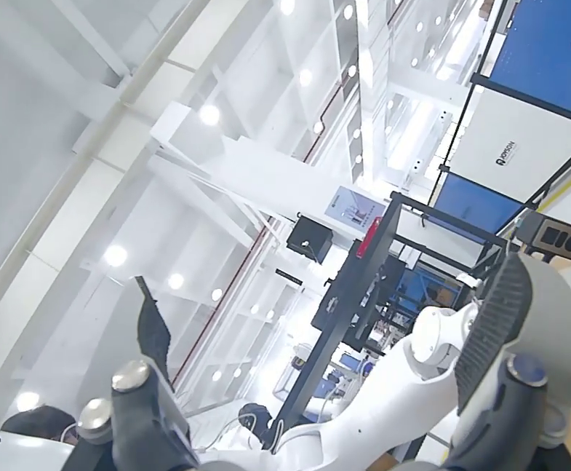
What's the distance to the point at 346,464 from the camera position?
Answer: 0.47 meters.
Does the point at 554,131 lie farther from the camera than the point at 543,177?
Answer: Nope.
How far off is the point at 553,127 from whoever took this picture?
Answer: 2.57 meters.
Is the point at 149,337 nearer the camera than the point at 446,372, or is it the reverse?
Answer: The point at 149,337.
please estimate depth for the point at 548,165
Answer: 2.94 meters.
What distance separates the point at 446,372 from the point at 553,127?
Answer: 3.11 meters.
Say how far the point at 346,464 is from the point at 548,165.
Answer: 3.52 meters.
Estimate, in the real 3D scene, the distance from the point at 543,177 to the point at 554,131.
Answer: 0.65 meters.
